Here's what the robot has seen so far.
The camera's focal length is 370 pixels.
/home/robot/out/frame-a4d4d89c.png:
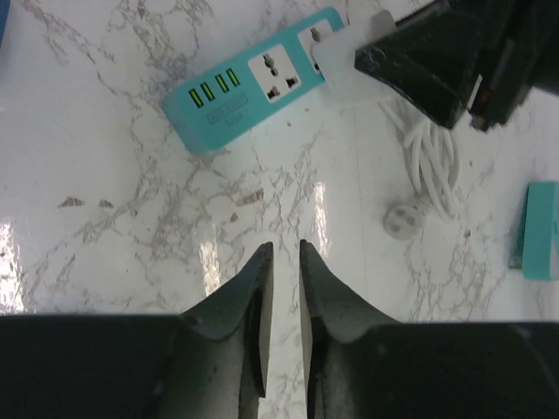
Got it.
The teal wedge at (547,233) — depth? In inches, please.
17.5 inches
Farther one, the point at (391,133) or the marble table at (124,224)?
the point at (391,133)
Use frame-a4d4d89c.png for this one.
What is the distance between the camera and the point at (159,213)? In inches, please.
10.5 inches
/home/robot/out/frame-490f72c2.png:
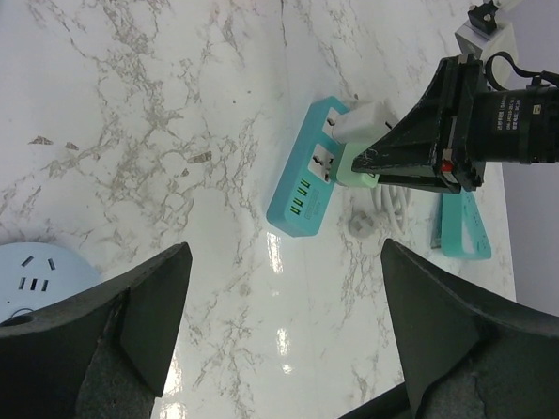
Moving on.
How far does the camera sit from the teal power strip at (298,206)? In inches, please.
14.6 inches
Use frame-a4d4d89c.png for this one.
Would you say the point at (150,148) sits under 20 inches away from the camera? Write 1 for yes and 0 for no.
1
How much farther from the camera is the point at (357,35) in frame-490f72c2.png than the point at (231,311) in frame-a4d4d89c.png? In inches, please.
16.1 inches
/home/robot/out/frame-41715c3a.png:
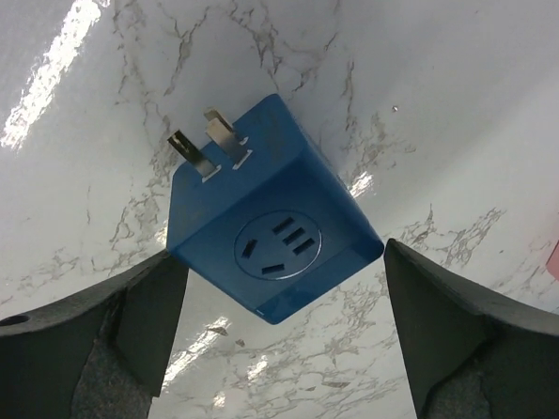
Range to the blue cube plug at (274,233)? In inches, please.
4.8 inches
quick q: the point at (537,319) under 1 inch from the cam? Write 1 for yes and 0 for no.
0
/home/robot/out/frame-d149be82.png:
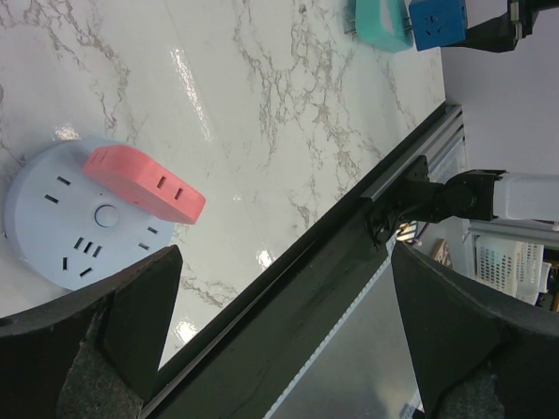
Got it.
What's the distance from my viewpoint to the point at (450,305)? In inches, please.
3.7 inches
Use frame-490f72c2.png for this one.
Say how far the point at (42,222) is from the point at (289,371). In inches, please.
10.7 inches
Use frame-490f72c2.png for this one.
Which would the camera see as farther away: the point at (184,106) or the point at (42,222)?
the point at (184,106)
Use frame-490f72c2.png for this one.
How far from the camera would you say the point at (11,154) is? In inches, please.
10.4 inches
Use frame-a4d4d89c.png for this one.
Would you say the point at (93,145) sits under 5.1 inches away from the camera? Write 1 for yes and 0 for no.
0
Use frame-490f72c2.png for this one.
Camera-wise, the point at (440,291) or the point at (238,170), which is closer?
the point at (440,291)
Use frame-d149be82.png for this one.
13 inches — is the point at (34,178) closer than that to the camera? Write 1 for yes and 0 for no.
1
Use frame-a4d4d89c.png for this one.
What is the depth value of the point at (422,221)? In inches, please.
14.5 inches
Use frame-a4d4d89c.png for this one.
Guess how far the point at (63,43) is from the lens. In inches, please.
9.2 inches
